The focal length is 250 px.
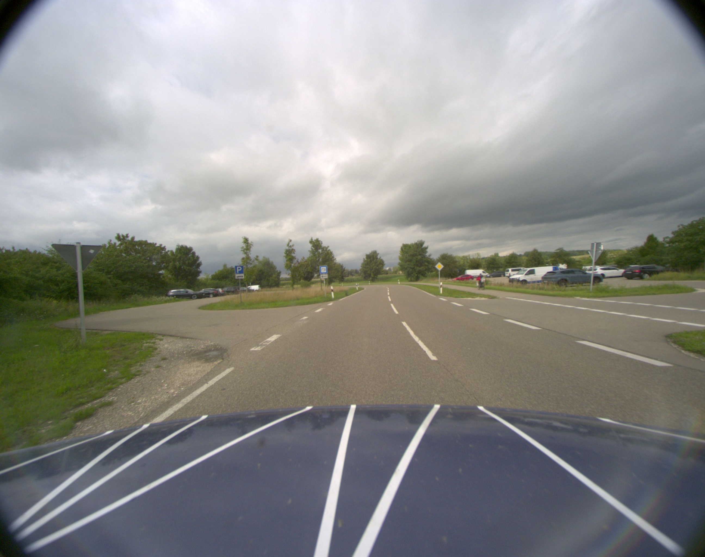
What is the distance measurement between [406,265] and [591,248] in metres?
50.0

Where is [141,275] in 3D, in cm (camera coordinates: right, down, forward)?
(-3070, -77, 3573)

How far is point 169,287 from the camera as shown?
38157 millimetres

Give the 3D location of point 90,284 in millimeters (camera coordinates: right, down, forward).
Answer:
(-22798, 245, 21448)

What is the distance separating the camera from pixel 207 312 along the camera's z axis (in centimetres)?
1605

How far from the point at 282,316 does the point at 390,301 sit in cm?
791

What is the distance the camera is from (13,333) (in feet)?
34.9

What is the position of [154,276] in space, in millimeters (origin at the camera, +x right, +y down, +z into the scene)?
(-31136, -701, 38669)

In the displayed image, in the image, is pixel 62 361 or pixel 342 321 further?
pixel 342 321

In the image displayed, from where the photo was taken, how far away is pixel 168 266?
4080 centimetres

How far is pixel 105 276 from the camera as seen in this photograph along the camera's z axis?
26.2m

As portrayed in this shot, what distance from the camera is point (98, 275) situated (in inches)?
1007

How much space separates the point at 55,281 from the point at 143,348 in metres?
22.2

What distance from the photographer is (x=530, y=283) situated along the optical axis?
26623mm

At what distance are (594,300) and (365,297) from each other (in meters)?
14.2

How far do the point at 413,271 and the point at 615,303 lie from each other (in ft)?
174

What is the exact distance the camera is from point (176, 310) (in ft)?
59.6

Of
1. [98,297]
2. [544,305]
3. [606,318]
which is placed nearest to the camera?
[606,318]

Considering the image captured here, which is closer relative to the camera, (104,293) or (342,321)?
(342,321)

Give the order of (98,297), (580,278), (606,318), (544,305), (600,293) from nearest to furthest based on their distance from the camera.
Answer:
(606,318)
(544,305)
(600,293)
(580,278)
(98,297)

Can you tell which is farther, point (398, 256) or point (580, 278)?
point (398, 256)

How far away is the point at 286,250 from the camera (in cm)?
2766

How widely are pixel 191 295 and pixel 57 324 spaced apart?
21700 mm
